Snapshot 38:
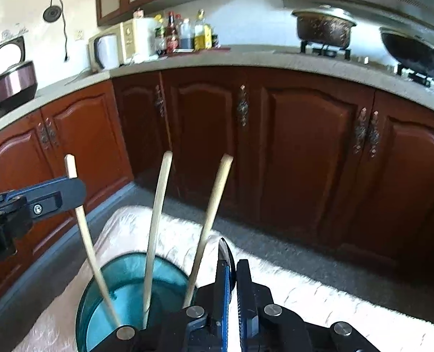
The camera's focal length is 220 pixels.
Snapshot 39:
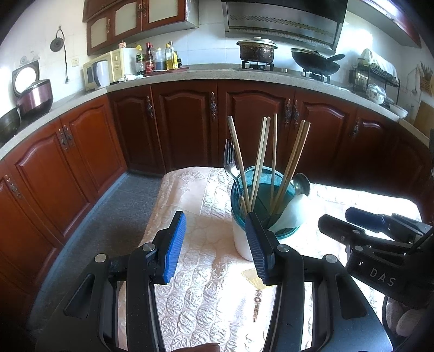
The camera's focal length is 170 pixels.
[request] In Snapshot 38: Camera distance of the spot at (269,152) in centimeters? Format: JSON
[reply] {"answer_cm": 78.8}
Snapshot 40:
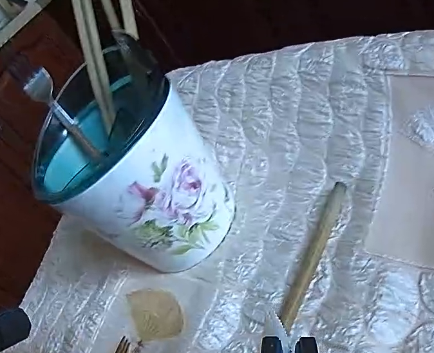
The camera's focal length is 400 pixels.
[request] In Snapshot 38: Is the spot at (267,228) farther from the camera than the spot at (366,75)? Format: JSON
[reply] {"answer": true}
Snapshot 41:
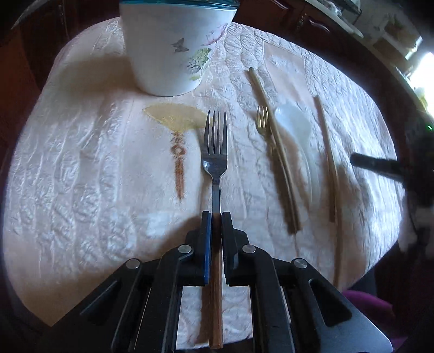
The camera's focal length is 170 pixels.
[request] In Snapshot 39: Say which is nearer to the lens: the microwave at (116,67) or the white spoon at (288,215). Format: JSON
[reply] {"answer": "white spoon"}
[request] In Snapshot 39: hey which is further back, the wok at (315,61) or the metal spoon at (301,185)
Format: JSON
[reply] {"answer": "wok"}
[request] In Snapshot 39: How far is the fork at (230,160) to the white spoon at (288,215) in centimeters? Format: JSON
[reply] {"answer_cm": 12.3}
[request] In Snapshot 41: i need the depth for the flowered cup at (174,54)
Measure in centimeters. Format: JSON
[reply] {"answer_cm": 11.4}
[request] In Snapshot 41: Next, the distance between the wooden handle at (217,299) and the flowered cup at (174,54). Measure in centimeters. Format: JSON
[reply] {"answer_cm": 20.1}
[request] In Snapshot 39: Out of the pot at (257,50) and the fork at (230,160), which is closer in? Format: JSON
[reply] {"answer": "fork"}
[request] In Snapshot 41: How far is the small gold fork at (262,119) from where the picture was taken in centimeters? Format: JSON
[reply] {"answer_cm": 18.2}
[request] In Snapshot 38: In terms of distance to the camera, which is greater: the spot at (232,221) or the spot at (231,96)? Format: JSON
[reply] {"answer": "spot at (232,221)"}
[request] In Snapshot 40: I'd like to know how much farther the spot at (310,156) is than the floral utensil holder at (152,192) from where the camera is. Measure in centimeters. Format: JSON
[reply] {"answer_cm": 4.6}
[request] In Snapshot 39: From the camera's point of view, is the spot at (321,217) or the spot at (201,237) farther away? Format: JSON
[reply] {"answer": "spot at (201,237)"}
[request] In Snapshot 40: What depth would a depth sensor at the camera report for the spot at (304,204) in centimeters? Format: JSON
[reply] {"answer_cm": 26.6}
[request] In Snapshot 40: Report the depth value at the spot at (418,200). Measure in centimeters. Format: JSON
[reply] {"answer_cm": 21.3}
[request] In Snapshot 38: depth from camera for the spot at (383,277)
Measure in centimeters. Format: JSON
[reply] {"answer_cm": 71.4}
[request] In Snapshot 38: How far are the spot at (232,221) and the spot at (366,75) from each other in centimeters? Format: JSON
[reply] {"answer_cm": 89.7}
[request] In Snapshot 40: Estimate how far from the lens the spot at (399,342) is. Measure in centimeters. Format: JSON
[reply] {"answer_cm": 16.8}
